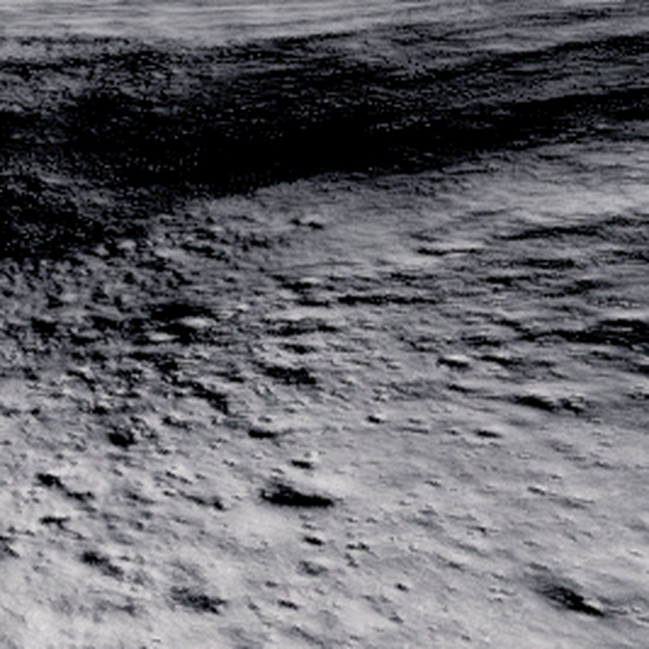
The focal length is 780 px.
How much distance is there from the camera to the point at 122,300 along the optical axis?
3044cm

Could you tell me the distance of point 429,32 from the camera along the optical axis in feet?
232

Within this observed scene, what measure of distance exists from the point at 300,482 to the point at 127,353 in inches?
437

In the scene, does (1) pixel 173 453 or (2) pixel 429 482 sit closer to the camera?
(2) pixel 429 482

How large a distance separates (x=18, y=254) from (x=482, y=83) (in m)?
30.9

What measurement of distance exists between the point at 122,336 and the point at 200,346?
150 inches

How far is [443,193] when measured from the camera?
3523 centimetres

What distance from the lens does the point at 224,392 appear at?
811 inches

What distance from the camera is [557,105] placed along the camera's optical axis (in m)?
43.8

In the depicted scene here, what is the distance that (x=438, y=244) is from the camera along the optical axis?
96.4 ft

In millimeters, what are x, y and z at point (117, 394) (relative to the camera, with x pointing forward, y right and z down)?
(21697, -5775, 1938)

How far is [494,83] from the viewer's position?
1976 inches

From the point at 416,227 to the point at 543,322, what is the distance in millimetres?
11035

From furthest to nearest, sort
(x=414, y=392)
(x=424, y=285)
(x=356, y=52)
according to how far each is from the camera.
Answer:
(x=356, y=52)
(x=424, y=285)
(x=414, y=392)

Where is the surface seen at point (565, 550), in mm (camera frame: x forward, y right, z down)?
(12892, 3228, 3039)

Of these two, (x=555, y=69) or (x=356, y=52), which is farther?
(x=356, y=52)

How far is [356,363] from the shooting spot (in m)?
21.0

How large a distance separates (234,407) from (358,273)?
9947mm

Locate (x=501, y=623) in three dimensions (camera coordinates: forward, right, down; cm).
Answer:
(1150, 207, 364)

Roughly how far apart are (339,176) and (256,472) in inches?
1075

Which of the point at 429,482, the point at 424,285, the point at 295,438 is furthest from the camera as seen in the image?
the point at 424,285

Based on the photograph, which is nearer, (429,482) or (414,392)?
(429,482)

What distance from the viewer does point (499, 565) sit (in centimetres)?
1268
